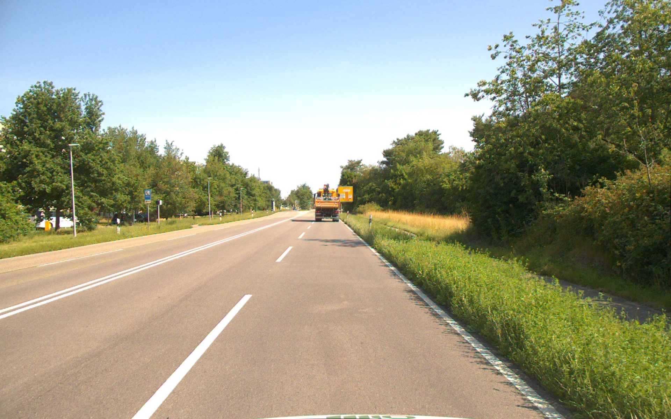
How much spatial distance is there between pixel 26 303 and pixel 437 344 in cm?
646

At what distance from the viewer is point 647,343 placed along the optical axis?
17.1ft

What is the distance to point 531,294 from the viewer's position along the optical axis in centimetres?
667

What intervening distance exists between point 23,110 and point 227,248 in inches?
1171

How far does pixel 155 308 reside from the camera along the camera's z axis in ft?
27.6

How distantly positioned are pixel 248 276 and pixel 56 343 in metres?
6.46

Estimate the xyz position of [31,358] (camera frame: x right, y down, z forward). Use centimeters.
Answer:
(-310, 146, 565)

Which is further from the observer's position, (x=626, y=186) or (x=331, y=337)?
(x=626, y=186)

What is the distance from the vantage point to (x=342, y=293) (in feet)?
33.6

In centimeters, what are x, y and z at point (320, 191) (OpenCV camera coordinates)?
(-221, -156, 6235)

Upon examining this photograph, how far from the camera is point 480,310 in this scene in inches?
293

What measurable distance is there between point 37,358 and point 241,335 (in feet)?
6.98

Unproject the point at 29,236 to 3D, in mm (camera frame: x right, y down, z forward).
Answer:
(-21014, 1963, 38060)

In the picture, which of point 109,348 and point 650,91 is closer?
point 109,348

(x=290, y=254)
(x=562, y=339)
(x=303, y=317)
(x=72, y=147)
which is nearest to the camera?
(x=562, y=339)

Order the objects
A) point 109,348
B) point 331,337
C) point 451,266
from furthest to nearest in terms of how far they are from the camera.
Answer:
point 451,266 > point 331,337 > point 109,348

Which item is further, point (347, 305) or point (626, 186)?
point (626, 186)

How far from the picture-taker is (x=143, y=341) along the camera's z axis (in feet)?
21.2

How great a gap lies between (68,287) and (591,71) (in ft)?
63.6

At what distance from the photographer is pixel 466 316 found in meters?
7.81

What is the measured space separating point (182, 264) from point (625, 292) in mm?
10341

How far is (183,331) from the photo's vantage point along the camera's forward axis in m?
6.93

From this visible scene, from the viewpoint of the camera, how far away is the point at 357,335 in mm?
6805
